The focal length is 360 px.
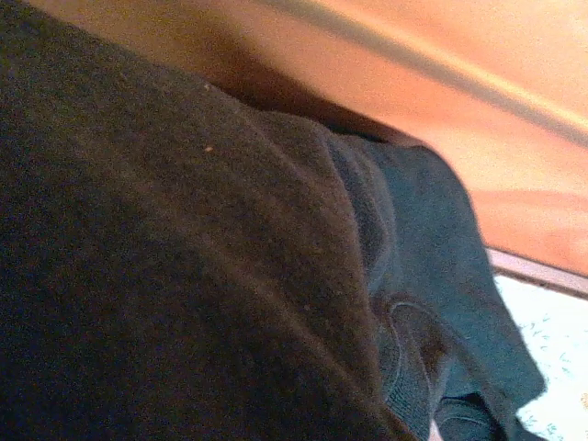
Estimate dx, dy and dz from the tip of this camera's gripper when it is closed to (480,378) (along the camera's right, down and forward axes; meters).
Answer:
(0.115, 0.066, 0.126)

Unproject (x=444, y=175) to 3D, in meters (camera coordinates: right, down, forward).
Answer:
(0.100, -0.029, 0.240)

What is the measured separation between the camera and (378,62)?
0.698 feet

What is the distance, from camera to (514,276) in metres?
0.43

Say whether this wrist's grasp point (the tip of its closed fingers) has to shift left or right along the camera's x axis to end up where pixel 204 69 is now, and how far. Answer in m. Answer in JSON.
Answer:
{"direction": "left", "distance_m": 0.061}

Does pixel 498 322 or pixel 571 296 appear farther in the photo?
pixel 571 296

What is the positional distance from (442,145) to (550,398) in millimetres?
331

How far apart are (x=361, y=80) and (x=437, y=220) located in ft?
0.33

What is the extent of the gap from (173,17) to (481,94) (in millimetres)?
193

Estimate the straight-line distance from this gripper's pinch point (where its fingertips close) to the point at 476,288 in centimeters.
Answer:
17.4

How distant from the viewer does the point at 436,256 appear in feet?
0.73

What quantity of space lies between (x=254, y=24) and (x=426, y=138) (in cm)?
15.1

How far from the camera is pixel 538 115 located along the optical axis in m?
0.23

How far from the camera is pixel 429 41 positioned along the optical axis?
195 mm

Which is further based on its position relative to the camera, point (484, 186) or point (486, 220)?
point (486, 220)

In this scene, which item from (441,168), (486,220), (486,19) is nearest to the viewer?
(486,19)

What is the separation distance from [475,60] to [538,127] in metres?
0.08

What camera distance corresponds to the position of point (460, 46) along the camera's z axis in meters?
0.19

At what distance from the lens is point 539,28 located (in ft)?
0.58

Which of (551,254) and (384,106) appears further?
(551,254)

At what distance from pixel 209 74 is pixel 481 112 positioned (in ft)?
0.61

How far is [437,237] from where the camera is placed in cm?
22.5

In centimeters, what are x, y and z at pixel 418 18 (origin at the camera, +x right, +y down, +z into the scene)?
(6.4, -10.4, 18.4)

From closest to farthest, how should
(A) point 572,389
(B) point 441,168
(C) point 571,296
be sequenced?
1. (B) point 441,168
2. (A) point 572,389
3. (C) point 571,296

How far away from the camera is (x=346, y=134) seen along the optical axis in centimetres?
27.9

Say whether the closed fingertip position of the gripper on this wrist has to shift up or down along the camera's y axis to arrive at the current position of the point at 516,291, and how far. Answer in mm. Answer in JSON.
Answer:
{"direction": "down", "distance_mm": 52}

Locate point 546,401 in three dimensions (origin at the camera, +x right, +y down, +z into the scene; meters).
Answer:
(0.279, 0.201, 0.393)
